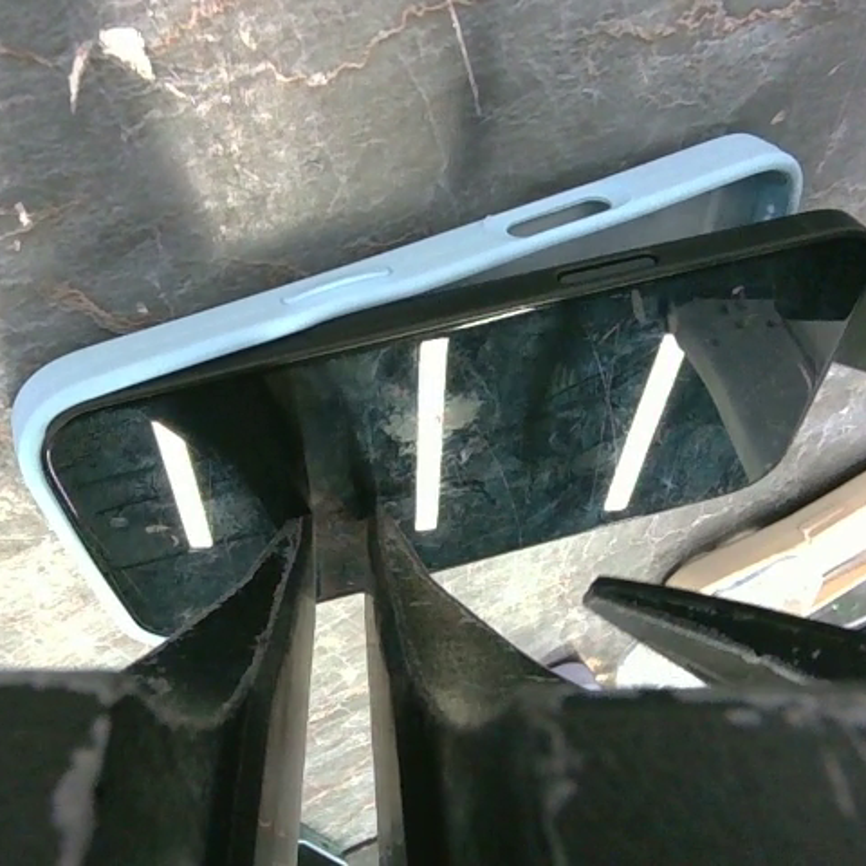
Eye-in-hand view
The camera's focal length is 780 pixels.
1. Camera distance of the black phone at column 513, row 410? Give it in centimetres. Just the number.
14.1
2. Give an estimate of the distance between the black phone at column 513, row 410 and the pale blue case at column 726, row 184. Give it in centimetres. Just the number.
5.6
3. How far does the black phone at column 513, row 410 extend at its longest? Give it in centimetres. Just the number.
14.3
